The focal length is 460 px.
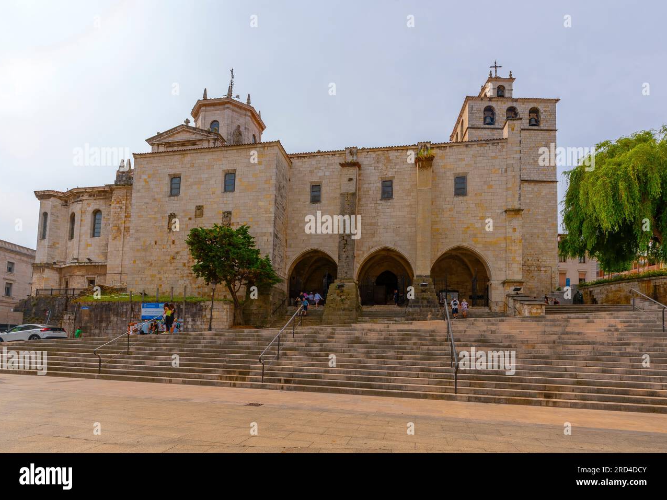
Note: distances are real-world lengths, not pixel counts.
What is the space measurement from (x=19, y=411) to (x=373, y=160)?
2264 cm

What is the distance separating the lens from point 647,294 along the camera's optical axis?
21.5 m

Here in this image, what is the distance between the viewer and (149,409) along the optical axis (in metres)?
7.48

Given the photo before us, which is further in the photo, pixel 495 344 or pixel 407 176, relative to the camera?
pixel 407 176

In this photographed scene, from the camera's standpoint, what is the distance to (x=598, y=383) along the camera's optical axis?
10.9 m

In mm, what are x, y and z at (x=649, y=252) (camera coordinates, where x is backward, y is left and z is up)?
(-21814, -15068, -125)

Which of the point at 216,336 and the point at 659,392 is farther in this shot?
the point at 216,336

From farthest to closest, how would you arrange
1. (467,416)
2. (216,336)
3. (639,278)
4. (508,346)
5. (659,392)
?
(639,278), (216,336), (508,346), (659,392), (467,416)

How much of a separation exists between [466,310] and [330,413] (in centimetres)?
1486

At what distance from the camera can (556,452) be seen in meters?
5.03

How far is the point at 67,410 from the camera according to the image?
280 inches

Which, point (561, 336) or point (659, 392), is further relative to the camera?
point (561, 336)

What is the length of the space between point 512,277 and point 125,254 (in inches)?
944

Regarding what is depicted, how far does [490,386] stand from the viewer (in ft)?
36.2

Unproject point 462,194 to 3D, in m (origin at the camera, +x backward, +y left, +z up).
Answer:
(-25.57, -7.24, 3.13)

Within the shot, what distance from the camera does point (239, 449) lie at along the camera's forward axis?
4.69m

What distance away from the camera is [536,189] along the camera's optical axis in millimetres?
33360

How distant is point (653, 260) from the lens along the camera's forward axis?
71.7 ft

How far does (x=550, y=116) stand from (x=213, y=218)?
90.1 ft

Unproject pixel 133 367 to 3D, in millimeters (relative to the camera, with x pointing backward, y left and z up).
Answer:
(-13938, 6100, -3588)

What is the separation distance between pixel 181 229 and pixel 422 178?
14.0m

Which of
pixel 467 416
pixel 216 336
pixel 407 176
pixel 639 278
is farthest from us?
pixel 407 176
